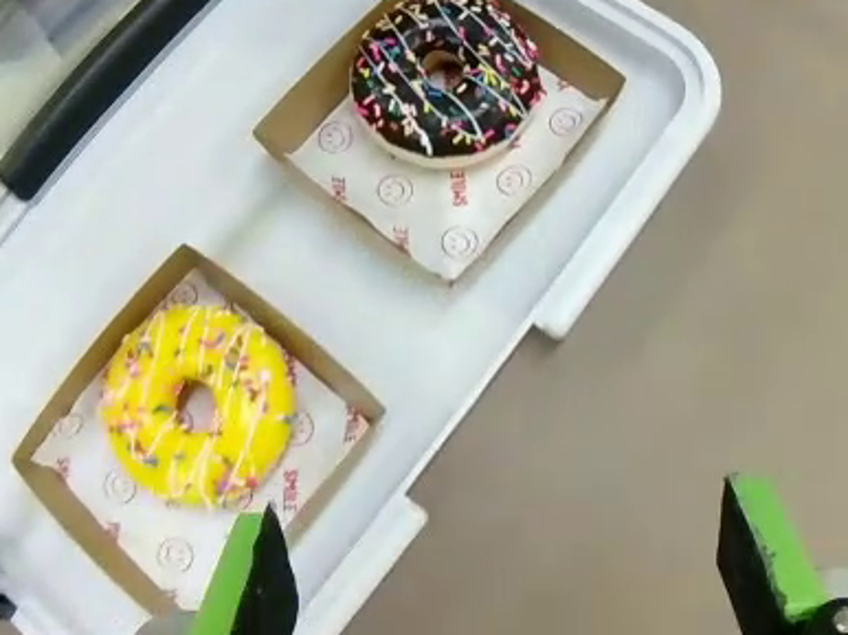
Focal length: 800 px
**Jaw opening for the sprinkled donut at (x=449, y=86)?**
90 mm

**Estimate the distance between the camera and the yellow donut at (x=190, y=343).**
341 mm

